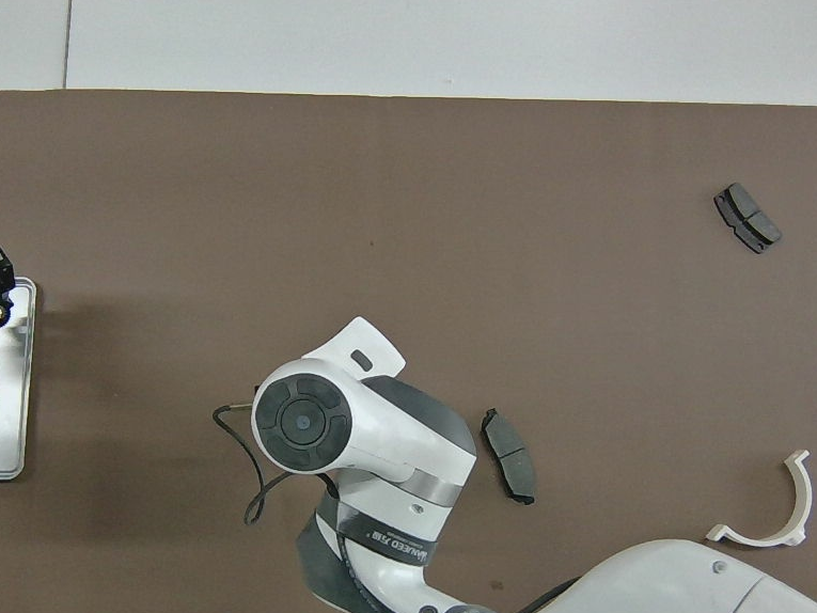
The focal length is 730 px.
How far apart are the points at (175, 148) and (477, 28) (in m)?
0.419
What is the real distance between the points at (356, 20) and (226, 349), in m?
0.460
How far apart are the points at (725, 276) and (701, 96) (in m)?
0.239
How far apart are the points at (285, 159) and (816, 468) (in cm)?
74.2
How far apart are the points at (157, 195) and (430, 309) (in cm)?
36.5
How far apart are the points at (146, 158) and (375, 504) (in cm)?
59.4
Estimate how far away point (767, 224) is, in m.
0.899
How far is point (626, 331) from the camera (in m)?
0.892
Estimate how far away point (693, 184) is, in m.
0.922
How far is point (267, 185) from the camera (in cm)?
91.5
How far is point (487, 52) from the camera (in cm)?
94.2
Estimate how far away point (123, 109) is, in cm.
92.5
